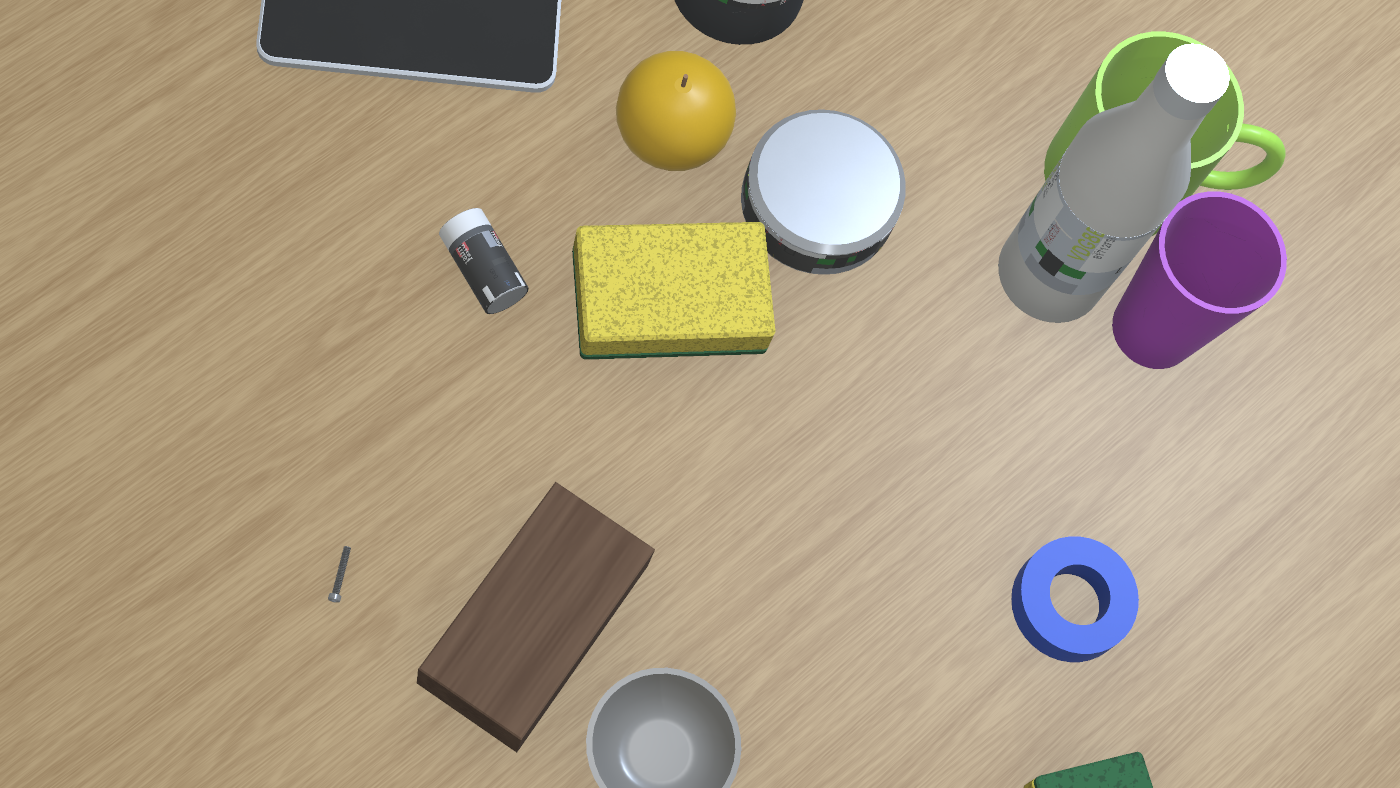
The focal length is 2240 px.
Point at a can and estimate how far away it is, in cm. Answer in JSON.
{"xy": [823, 191], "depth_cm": 118.4}
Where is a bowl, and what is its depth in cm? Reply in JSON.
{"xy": [663, 733], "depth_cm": 110.5}
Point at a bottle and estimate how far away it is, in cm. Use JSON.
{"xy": [1110, 191], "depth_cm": 107.9}
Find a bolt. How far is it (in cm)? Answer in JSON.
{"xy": [340, 576], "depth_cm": 110.9}
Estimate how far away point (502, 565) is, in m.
1.09
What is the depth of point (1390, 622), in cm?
118.4
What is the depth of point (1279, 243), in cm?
113.0
